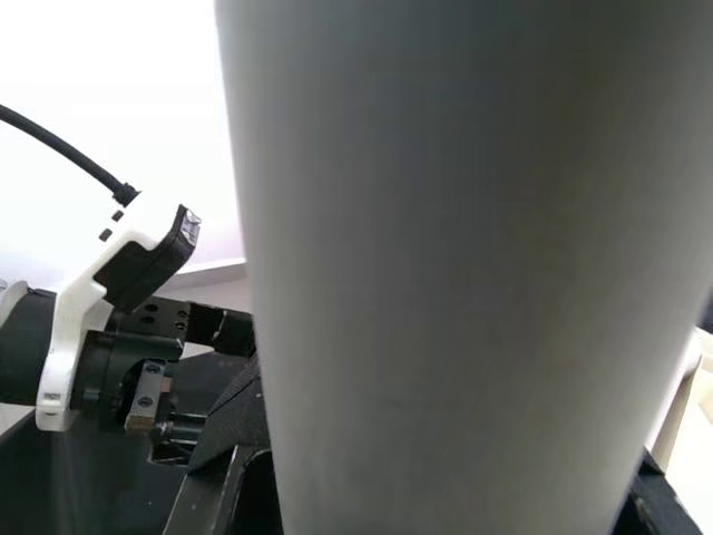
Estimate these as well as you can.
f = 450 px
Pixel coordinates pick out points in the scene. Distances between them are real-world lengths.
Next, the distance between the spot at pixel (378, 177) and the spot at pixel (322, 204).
0.7 cm
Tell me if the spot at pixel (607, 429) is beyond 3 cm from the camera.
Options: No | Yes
Yes
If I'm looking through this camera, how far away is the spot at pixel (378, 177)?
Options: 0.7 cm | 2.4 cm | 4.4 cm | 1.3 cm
4.4 cm
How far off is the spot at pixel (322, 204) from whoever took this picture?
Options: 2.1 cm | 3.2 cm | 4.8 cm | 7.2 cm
4.8 cm
